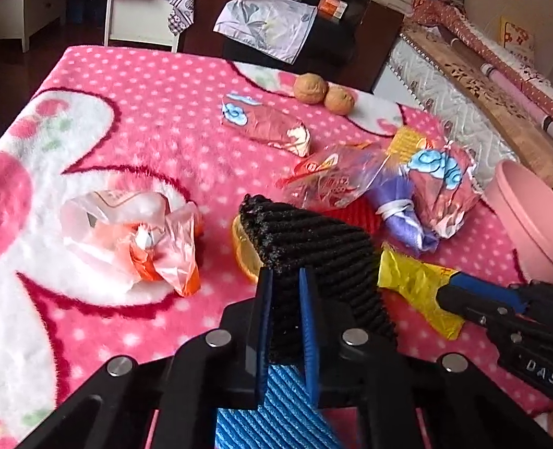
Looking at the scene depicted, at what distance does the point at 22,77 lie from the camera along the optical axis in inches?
39.36

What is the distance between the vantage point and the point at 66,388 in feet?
0.387

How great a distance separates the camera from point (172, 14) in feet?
3.587

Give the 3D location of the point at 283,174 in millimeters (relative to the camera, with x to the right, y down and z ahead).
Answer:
(5, -41, 264)

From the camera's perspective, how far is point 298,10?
3.899 feet

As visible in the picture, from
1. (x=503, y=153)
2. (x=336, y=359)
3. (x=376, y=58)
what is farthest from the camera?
(x=376, y=58)

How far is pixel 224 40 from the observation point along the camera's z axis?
1.211 metres

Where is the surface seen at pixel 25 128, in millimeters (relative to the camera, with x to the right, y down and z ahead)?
(-214, -75, 201)

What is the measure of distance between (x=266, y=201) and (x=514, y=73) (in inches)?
49.82

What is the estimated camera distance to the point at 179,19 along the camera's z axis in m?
1.110

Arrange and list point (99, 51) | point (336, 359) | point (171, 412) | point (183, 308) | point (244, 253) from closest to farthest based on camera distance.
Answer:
point (171, 412) < point (336, 359) < point (183, 308) < point (244, 253) < point (99, 51)

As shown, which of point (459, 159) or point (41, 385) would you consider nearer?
point (41, 385)

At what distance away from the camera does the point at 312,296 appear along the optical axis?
10.1cm

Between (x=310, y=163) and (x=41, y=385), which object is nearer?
(x=41, y=385)

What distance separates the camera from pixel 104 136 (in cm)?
23.2

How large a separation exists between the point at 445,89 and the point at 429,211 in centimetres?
93.2

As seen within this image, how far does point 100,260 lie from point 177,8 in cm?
133.9

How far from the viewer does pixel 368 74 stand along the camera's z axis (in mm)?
1346

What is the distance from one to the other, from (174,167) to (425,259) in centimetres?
21.6

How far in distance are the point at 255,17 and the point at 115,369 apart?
1.362 m

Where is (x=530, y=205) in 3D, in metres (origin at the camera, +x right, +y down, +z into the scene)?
(0.420, -0.022, 0.411)

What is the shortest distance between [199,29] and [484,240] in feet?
4.390

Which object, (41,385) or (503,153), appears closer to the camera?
(41,385)
